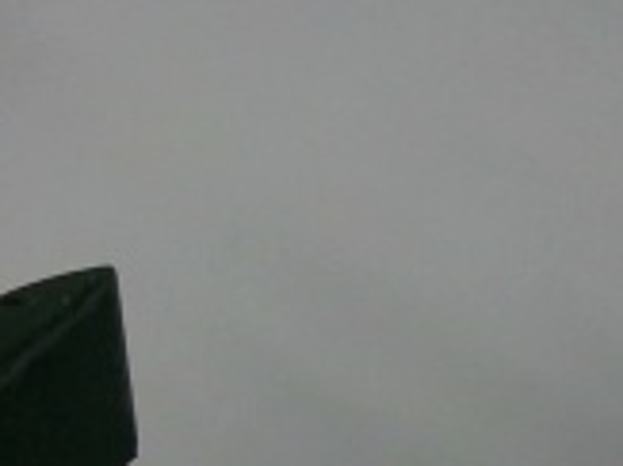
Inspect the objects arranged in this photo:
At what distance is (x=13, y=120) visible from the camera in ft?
0.864

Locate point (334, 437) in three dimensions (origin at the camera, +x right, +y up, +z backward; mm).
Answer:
(6, -45, -186)

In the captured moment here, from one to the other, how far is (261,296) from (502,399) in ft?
0.214

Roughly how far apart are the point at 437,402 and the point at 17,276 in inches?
4.43

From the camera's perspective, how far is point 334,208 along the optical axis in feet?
0.741

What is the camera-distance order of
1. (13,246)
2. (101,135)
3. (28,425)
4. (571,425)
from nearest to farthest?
(28,425)
(571,425)
(13,246)
(101,135)

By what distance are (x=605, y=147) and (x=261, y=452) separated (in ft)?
0.410

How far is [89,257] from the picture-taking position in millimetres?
227

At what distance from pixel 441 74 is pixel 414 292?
80 mm

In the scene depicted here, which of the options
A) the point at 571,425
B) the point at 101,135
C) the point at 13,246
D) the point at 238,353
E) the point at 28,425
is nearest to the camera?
the point at 28,425

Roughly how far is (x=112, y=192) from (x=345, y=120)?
0.068 metres

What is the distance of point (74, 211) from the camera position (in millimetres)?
237

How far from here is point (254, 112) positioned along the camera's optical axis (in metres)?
0.253

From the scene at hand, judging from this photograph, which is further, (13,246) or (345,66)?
(345,66)

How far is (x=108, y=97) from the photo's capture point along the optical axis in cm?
26.5

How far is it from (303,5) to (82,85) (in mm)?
74

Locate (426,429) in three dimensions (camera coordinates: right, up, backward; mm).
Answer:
(26, -44, -183)

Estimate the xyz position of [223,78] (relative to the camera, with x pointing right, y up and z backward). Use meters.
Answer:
(-0.025, 0.047, -0.264)

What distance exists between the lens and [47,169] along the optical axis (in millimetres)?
249

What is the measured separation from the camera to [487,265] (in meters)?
0.208

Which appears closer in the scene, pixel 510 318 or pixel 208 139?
pixel 510 318

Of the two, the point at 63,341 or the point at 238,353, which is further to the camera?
the point at 238,353

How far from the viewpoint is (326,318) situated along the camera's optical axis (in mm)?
205
